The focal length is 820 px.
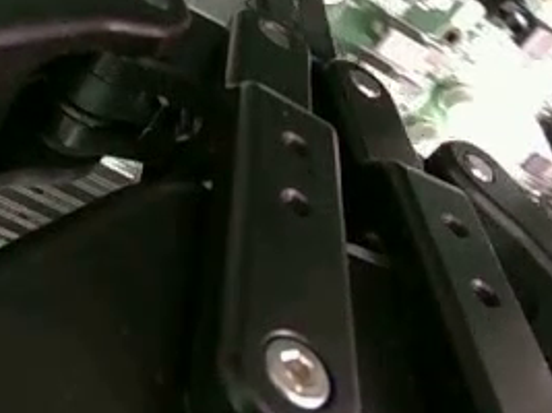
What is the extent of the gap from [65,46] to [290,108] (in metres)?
0.03

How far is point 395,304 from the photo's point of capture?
98 millimetres

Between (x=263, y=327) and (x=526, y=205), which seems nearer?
(x=263, y=327)

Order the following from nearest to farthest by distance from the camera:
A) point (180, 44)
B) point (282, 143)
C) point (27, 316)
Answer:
point (27, 316) < point (282, 143) < point (180, 44)

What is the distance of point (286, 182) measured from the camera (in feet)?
0.30

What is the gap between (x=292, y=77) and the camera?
118 millimetres

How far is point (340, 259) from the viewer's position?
0.09 meters

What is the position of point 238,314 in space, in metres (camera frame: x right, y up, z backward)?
(-0.003, -0.009, -0.072)

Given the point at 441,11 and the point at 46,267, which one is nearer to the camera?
the point at 46,267

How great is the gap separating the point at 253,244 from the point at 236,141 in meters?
0.02

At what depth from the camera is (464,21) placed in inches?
7.44

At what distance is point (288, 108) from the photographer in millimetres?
106

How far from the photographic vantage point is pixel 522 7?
0.567ft

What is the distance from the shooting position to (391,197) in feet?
0.35

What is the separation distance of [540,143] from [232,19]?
11.3cm

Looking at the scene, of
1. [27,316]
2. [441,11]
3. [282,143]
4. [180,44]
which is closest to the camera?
[27,316]

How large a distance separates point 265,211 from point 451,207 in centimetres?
3.2

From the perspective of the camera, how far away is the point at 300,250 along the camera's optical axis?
8.4 centimetres

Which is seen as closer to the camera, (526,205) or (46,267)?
(46,267)

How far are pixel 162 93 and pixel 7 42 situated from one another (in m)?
0.03

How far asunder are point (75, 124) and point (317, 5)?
0.06 meters

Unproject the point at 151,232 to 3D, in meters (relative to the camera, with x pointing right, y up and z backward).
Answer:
(-0.013, -0.003, -0.086)

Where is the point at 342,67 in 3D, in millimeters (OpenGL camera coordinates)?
(11, 23, -134)
